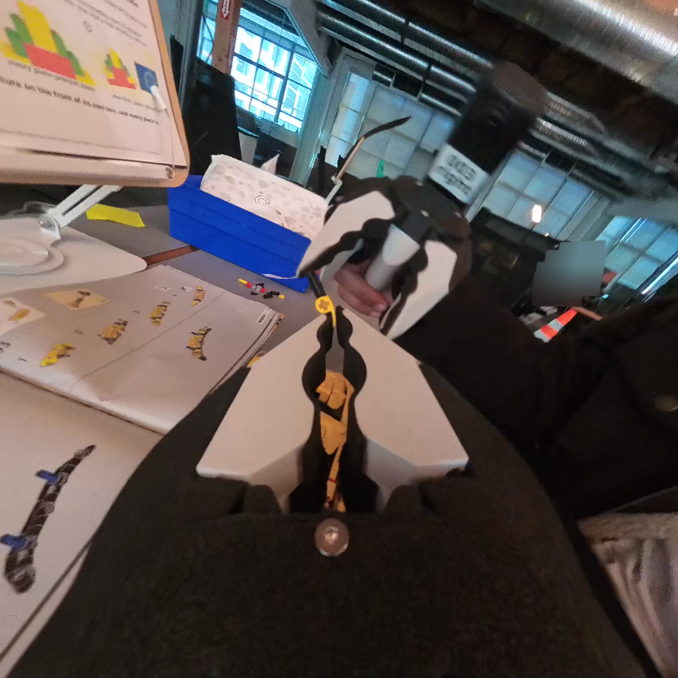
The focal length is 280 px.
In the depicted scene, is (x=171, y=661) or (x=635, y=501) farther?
(x=635, y=501)

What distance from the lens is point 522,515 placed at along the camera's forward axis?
0.057 metres

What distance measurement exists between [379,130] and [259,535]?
1.805 meters

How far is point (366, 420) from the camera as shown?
0.251 ft

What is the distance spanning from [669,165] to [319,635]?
22.319 ft

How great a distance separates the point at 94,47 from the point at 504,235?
1.378 meters

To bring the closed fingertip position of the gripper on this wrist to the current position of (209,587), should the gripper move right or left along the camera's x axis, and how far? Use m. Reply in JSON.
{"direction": "left", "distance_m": 0.020}

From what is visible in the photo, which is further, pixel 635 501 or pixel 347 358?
pixel 635 501

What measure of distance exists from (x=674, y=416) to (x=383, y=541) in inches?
14.49

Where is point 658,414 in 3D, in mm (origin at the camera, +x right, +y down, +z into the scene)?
(303, 72, 270)

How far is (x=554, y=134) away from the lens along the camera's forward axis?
15.420 ft

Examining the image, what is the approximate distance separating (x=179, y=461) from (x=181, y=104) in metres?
0.762

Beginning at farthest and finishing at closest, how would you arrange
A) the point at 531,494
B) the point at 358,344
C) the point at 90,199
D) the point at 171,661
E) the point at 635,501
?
the point at 90,199 > the point at 635,501 > the point at 358,344 > the point at 531,494 > the point at 171,661

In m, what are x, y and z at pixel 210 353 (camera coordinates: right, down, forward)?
(-0.138, 0.015, 0.306)

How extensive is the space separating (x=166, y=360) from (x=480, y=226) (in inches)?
57.21

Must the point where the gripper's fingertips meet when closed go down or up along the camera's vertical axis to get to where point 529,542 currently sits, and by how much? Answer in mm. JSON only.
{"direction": "down", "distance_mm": 52}

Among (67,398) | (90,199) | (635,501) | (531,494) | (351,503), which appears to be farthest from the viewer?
(90,199)

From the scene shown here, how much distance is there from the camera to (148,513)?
0.185 ft

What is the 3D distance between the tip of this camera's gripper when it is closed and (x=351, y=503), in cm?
11.9

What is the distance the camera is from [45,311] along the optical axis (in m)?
0.242

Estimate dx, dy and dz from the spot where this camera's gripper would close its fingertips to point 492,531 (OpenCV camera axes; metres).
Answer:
(0.029, 0.051, -0.099)

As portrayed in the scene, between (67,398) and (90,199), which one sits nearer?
(67,398)

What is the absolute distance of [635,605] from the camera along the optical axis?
249 millimetres

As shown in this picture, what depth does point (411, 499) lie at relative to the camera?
58 mm

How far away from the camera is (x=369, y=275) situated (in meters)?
0.244

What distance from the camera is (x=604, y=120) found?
4129 millimetres

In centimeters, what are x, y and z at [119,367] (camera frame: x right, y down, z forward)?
(-18.4, 2.4, 23.8)
